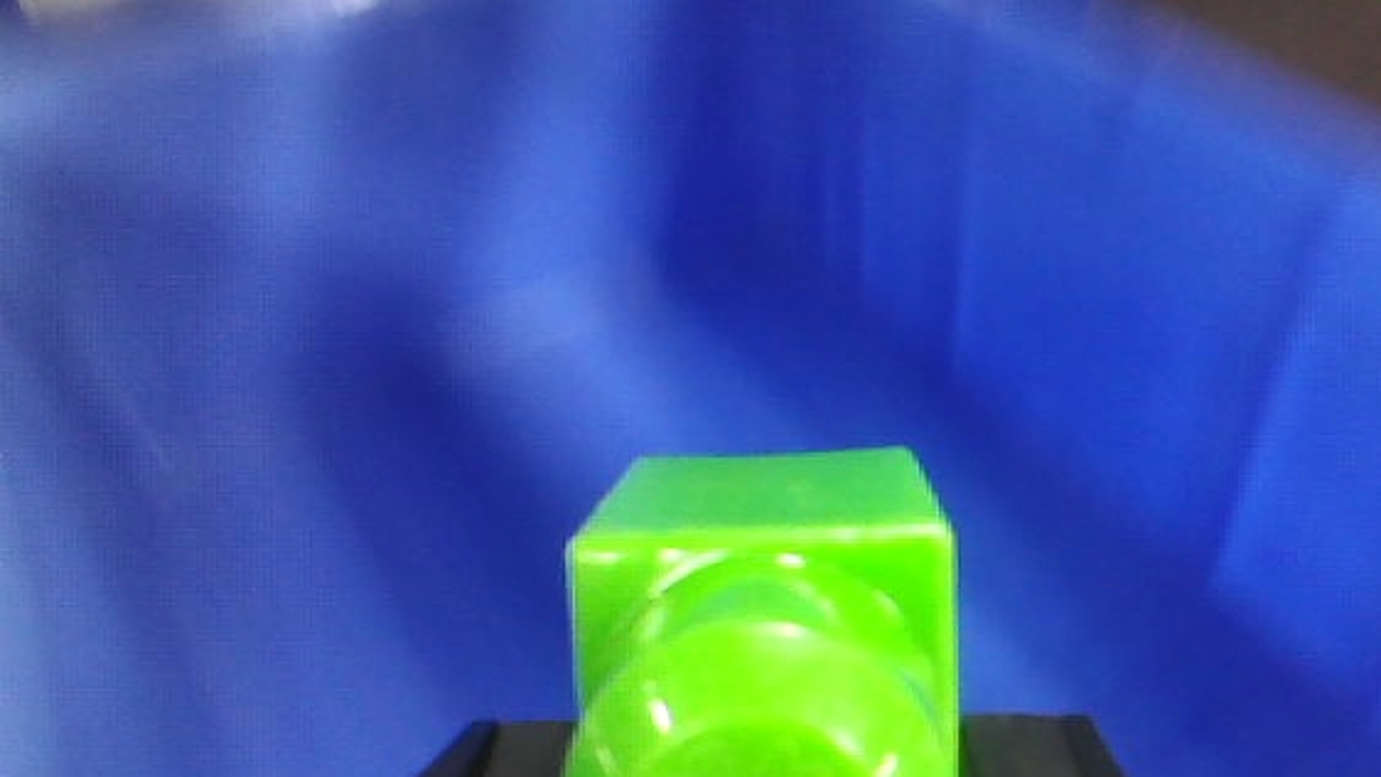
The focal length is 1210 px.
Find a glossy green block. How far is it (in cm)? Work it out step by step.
Pixel: (762, 773)
Endpoints: (566, 774), (957, 774)
Size in the image = 957 - 566 = 391 px
True size ≈ 2.8 cm
Depth = focal length * true size / size in the image = 1210 * 2.8 / 391 = 8.7 cm
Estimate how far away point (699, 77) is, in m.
0.49
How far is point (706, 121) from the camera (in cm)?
50.9
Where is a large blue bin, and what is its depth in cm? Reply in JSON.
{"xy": [362, 288], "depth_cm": 47.3}
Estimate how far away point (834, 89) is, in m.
0.47
